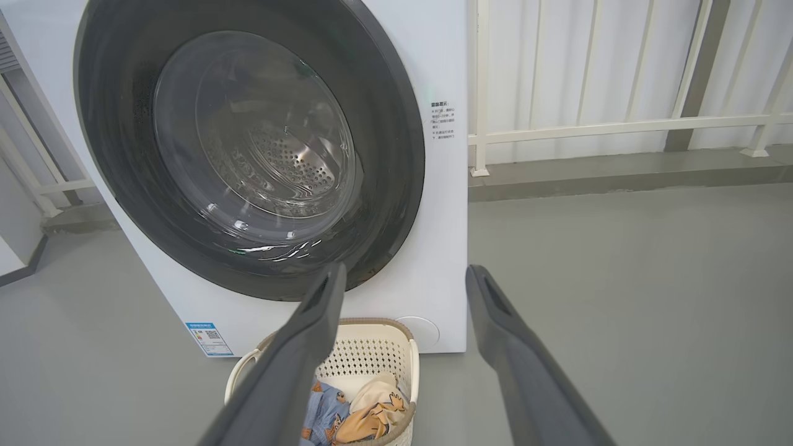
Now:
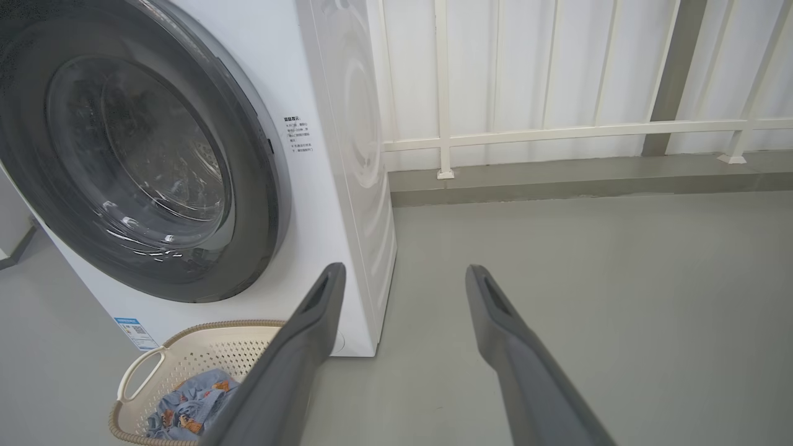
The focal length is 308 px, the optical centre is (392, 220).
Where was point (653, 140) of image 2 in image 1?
[675, 136]
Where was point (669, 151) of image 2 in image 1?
[691, 146]
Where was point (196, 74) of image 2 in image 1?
[357, 55]
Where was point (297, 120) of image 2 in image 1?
[445, 105]
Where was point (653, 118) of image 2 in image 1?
[683, 113]
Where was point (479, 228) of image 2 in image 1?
[525, 222]
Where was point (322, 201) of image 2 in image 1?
[452, 190]
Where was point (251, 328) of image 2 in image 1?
[350, 326]
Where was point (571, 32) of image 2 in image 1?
[606, 32]
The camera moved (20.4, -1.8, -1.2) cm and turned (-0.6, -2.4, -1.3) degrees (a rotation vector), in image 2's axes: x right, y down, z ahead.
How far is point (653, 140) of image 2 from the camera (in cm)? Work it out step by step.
In image 1: (675, 136)
Lens distortion: too large to triangulate
Estimated depth ≈ 119.2 cm
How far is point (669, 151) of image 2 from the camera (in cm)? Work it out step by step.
In image 1: (691, 146)
Lens distortion: too large to triangulate
Estimated depth ≈ 119.9 cm
